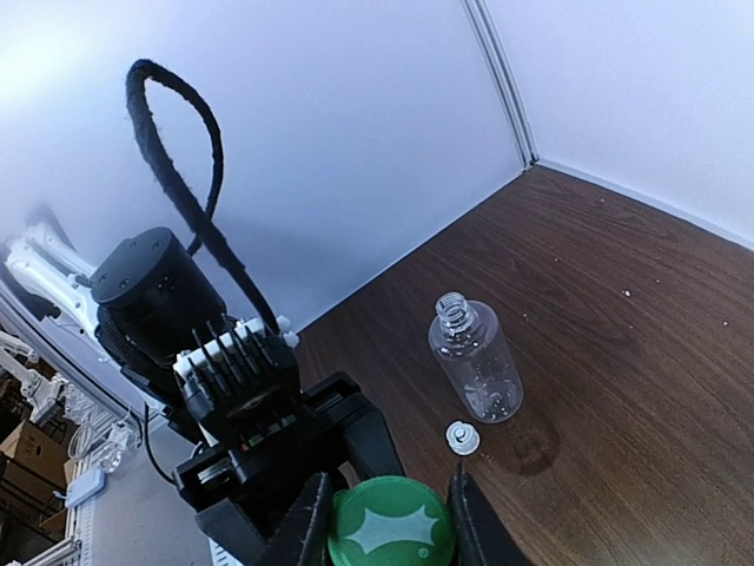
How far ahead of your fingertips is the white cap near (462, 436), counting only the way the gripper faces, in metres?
roughly 0.239 meters
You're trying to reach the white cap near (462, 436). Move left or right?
right
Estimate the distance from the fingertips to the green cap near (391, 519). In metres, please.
roughly 0.014 meters
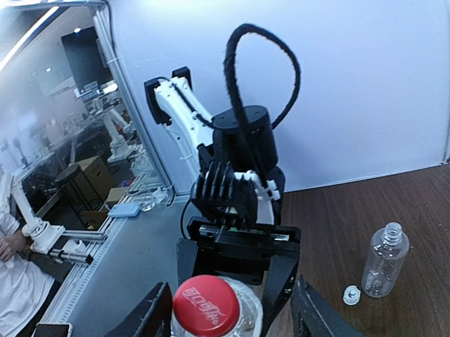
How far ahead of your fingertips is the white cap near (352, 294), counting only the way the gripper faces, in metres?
roughly 0.172 meters
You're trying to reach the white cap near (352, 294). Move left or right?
right
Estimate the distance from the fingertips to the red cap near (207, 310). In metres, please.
roughly 0.013 meters
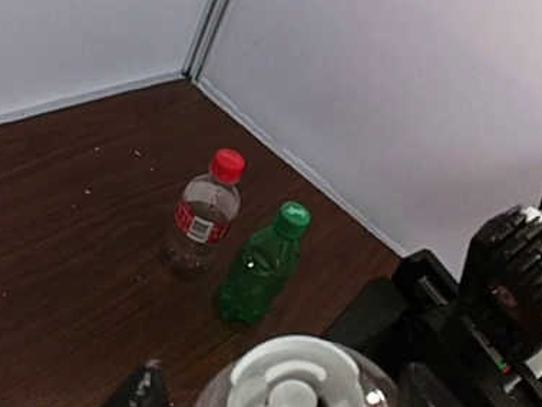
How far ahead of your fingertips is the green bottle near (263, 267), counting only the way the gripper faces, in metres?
roughly 0.299 meters
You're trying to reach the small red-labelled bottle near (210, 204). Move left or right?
left
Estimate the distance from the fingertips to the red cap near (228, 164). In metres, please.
roughly 0.370 meters
